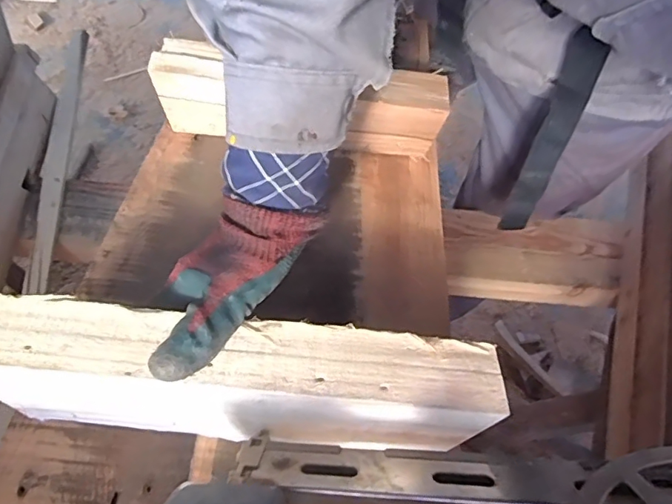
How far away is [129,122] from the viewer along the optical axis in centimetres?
158.8

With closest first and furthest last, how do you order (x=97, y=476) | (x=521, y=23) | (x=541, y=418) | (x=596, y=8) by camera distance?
(x=596, y=8) < (x=97, y=476) < (x=521, y=23) < (x=541, y=418)

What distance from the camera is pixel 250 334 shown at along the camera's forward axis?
315mm

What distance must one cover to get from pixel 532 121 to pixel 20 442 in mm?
600

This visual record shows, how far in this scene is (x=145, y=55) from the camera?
175.7 centimetres

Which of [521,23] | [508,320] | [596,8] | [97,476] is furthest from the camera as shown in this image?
[508,320]

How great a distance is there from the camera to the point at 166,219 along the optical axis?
0.476m

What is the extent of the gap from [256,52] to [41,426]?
308 millimetres

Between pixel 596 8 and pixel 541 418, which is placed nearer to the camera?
pixel 596 8

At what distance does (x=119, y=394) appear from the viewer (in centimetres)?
34.3

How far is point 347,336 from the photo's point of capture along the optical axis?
1.059ft

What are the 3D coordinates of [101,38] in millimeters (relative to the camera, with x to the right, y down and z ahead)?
(-855, -778, 1779)

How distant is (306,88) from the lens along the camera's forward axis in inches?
11.96

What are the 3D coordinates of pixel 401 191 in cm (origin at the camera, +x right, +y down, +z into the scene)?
(6.8, -6.3, 52.8)

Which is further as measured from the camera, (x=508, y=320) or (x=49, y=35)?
(x=49, y=35)

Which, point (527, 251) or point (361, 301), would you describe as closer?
point (361, 301)

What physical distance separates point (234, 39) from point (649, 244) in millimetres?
622

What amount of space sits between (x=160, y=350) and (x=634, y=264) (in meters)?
0.728

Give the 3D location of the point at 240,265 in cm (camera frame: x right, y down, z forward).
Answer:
(-6.1, 0.9, 31.6)

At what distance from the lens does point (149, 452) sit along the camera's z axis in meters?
0.357

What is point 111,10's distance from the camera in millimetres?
1900

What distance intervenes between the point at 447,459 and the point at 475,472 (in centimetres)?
1.8

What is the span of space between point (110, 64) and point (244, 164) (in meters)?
1.686
